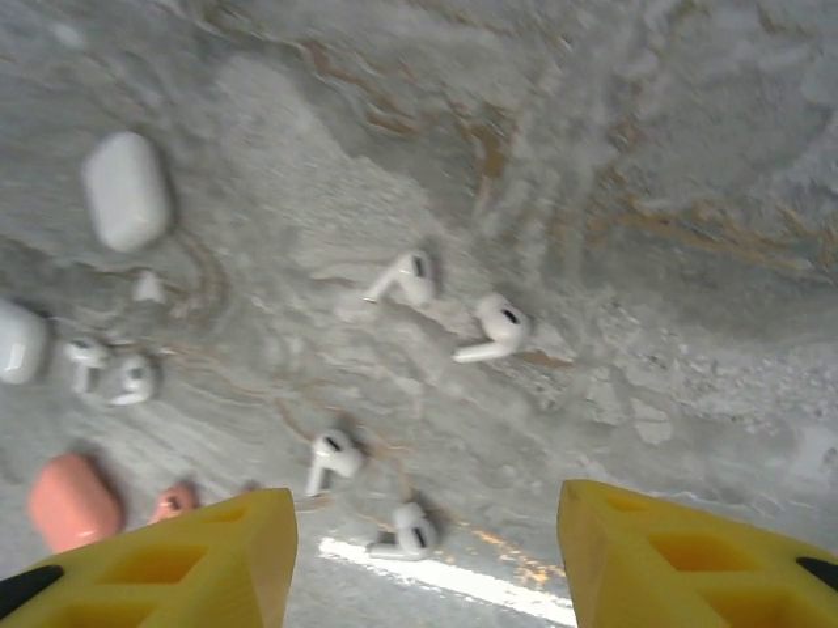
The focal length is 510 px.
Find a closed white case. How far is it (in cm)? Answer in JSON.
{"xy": [125, 190], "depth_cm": 25.9}
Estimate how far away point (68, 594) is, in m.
0.059
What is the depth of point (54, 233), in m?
0.315
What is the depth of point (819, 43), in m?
0.160
